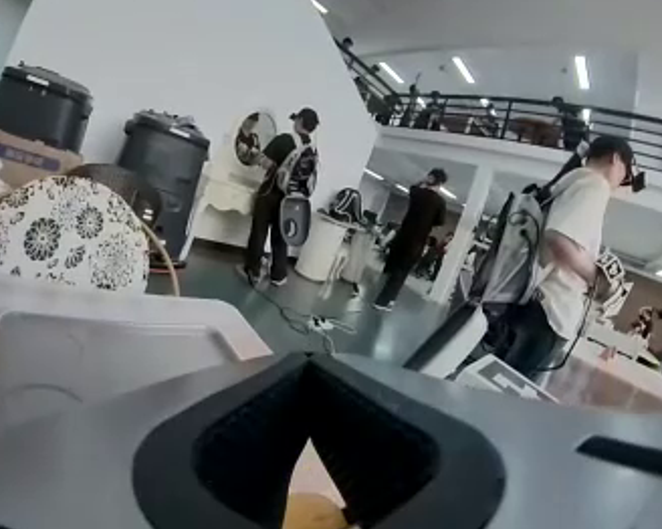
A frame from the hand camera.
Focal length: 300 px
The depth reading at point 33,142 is 3.3 feet.
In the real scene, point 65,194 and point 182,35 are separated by 6.9 feet, point to point.
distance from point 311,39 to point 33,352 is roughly 10.9 feet
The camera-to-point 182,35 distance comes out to 5.8 feet.
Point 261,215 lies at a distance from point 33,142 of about 6.0 feet.
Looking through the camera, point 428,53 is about 18.3 feet away.
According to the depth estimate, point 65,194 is 1.8 feet from the camera.
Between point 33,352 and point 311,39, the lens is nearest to point 33,352.
